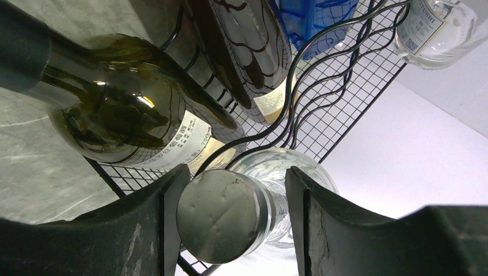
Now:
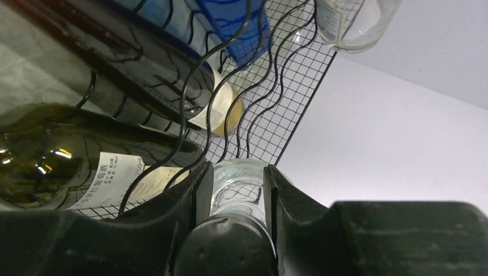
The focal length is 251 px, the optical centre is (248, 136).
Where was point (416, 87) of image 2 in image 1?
[453, 120]
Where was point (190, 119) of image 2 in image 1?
[256, 97]
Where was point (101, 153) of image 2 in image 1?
[186, 111]
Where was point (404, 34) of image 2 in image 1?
[460, 63]
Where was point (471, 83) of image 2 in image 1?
out of view
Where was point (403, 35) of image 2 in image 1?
[457, 64]
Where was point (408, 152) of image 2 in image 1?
[435, 183]
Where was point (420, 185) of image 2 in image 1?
hidden
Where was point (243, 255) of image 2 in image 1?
moved
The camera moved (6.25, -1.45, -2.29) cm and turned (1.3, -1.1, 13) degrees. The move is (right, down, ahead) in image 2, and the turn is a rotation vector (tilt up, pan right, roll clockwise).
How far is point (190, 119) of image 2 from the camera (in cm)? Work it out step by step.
Same point in image 1: (256, 97)
Lens distortion: small
With the camera's turn undone = (256, 97) rotated by (-1.3, 1.1, -13) degrees = (252, 101)
Disparity in x = 252 − 190 = 62 px
Pixels from centre = 252 − 248 = 4 px
Depth = (focal length × move right − pixels from centre × move ahead) / disparity = (251 × 6.25 − 4 × (-2.29)) / 62 = (1568.75 − (-9.16)) / 62 = 1577.91 / 62 = 25.5 cm
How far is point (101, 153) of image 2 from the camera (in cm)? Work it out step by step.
Same point in image 1: (186, 111)
Lens distortion: small
With the camera's turn undone = (186, 111) rotated by (-1.3, 1.1, -13) degrees = (188, 131)
Disparity in x = 188 − 101 = 87 px
Pixels from centre = 188 − 248 = -60 px
Depth = (focal length × move right − pixels from centre × move ahead) / disparity = (251 × 6.25 − (-60) × (-2.29)) / 87 = (1568.75 − 137.4) / 87 = 1431.35 / 87 = 16.5 cm
